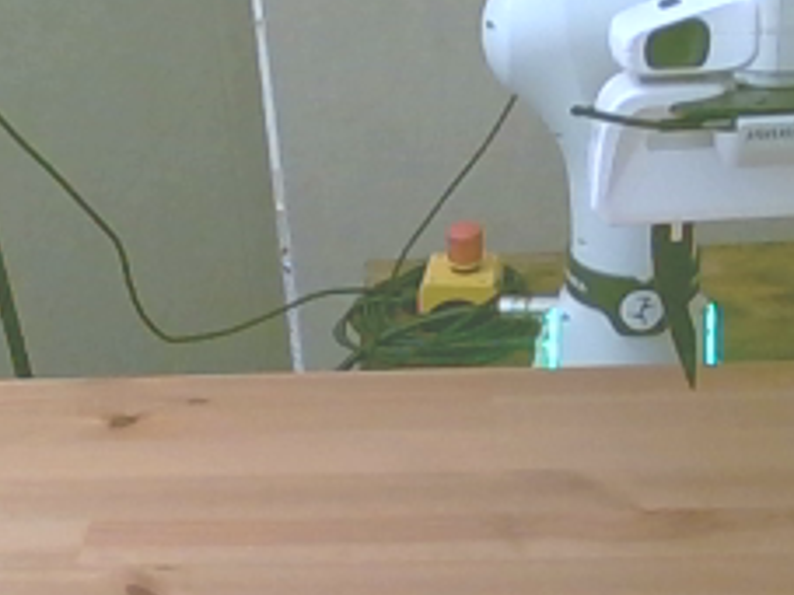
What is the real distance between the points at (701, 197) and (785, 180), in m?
0.043
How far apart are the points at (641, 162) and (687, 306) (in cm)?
8.7
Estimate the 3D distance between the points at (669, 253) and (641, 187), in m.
0.043
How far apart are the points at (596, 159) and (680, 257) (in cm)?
7.4
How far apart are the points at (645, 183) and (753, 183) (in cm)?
5.6
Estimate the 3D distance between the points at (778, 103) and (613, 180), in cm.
8.9
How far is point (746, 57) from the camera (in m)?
0.659
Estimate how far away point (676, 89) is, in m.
0.679
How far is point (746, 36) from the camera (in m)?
0.655
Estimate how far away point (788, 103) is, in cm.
67.7
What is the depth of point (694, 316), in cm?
75.2
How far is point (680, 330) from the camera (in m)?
0.756
